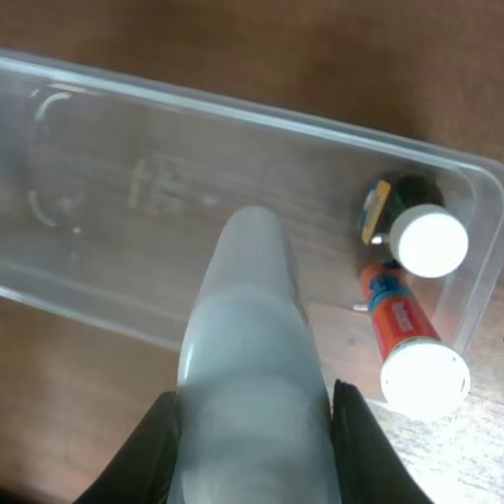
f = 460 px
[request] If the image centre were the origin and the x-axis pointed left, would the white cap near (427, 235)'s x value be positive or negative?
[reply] Negative.
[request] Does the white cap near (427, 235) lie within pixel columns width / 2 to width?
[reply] Yes.
